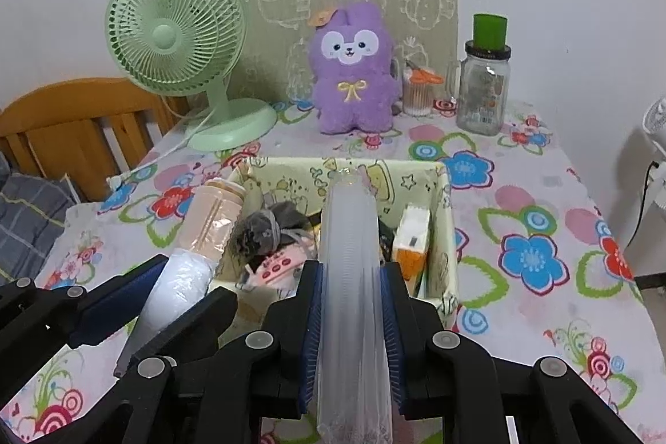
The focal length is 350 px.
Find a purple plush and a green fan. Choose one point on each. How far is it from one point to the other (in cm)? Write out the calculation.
Purple plush: pixel (357, 90), depth ≈ 52.2 cm
Green fan: pixel (176, 18), depth ≈ 37.9 cm
Offset in the image plane ≈ 24.7 cm
Depth offset = 52.2 - 37.9 = 14.3 cm
Distance = sqrt(offset in the image plane^2 + depth offset^2) = sqrt(24.7^2 + 14.3^2) = 28.5 cm
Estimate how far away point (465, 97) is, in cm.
51.1
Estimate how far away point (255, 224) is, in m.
0.298
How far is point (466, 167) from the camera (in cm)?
46.5
